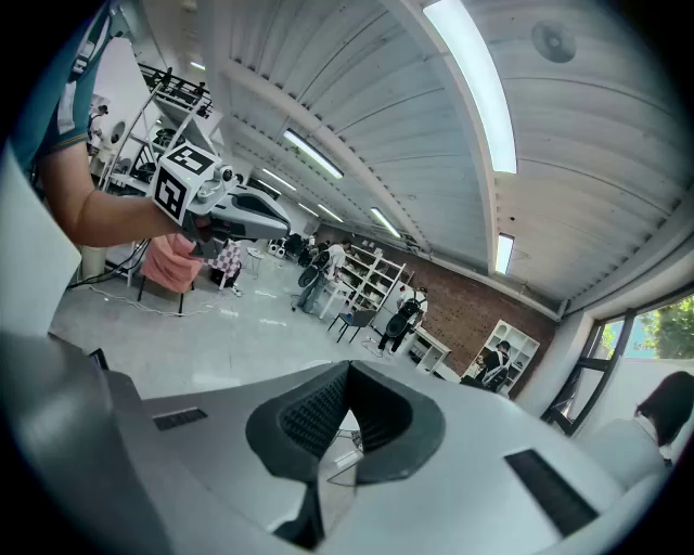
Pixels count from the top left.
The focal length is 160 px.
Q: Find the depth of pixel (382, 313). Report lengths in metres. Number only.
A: 4.372
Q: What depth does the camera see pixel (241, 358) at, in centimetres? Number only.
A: 136.1
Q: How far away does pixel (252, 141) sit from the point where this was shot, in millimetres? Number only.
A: 3353
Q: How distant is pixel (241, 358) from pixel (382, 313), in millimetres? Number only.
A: 3602
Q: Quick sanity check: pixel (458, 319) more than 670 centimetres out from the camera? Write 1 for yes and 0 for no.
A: 0
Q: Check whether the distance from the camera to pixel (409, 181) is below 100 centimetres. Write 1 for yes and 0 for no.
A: 0
